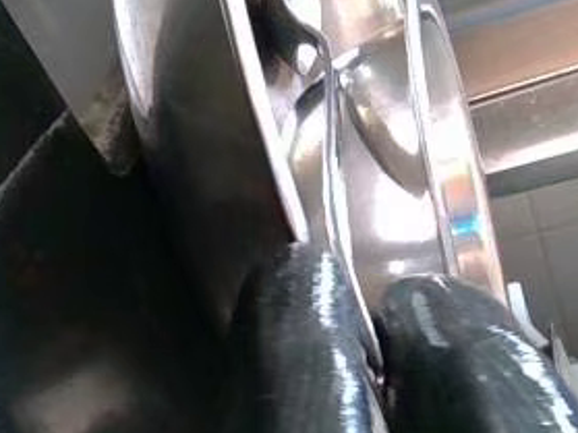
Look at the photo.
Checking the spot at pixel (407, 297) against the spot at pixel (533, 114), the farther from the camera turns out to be the spot at pixel (533, 114).
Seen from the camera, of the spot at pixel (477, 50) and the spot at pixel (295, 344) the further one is the spot at pixel (477, 50).
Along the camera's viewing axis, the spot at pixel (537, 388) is 68 millimeters out.
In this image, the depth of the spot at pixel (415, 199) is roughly 190 millimeters.
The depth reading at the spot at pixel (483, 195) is 283 millimeters.
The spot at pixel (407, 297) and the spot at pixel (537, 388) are 23 millimeters apart.
